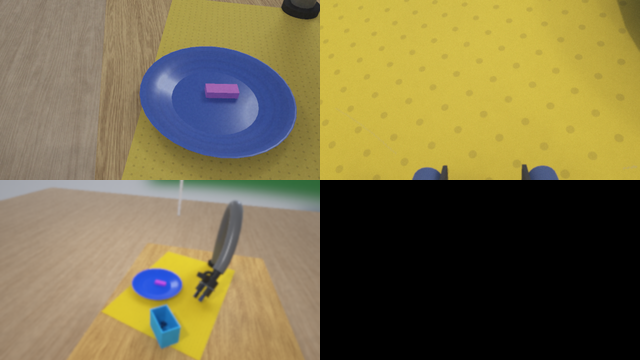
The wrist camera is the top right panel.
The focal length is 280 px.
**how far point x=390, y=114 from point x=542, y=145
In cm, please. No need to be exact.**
~7cm.

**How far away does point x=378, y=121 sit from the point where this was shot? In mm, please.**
~137mm.

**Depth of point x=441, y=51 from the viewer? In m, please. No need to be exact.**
~0.15m.

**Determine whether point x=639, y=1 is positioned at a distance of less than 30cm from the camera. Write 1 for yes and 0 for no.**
1

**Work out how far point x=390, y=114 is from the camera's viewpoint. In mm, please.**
~138mm.

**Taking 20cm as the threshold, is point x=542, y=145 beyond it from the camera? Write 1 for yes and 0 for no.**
0

